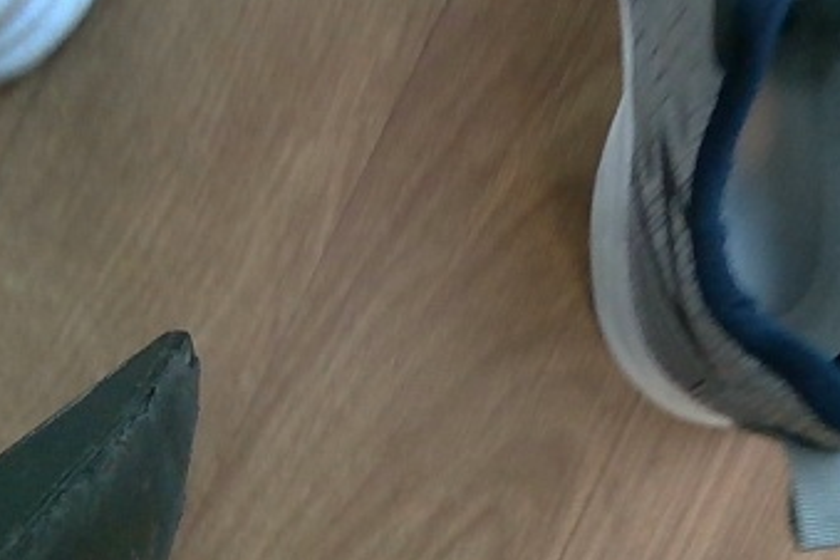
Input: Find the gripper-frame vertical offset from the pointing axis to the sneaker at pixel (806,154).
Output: down: 5 cm
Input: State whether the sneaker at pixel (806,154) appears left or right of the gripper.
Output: right
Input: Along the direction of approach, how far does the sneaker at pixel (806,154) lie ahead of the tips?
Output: about 13 cm
